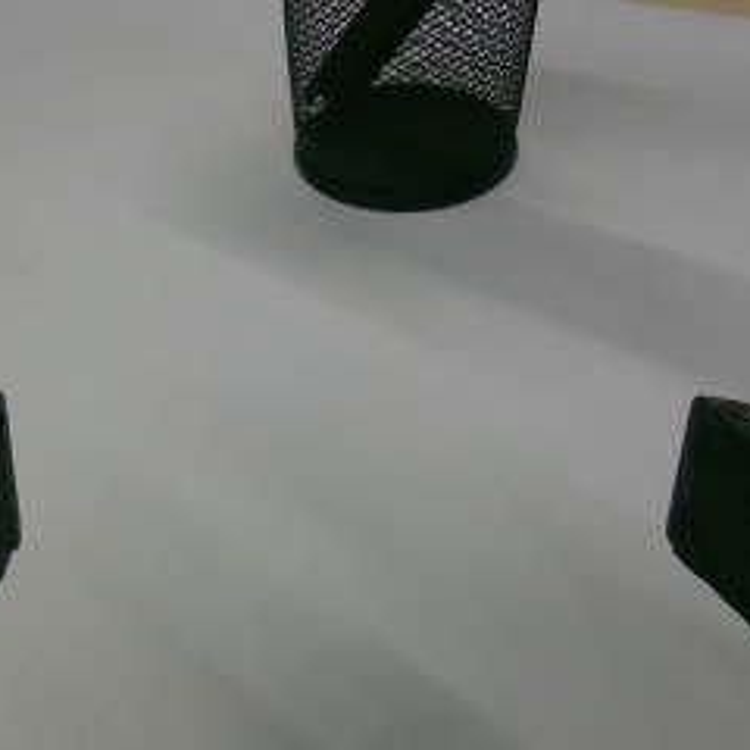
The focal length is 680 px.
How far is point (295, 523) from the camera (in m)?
0.159
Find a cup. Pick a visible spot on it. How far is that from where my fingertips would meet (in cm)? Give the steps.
Where the fingertips would meet: pixel (333, 413), depth ≈ 11.2 cm
Cup: pixel (407, 95), depth ≈ 20.4 cm
Forward = object depth − fingertip depth = 20.4 − 11.2 = 9.2 cm
Right of the fingertips ≈ 3.0 cm
Down from the fingertips ≈ -9.0 cm
Straight-line distance = √(forward² + right² + down²) = √(9.2² + 3.0² + (-9.0)²) = 13.2 cm
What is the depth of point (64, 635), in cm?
14.6
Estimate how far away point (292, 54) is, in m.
0.221
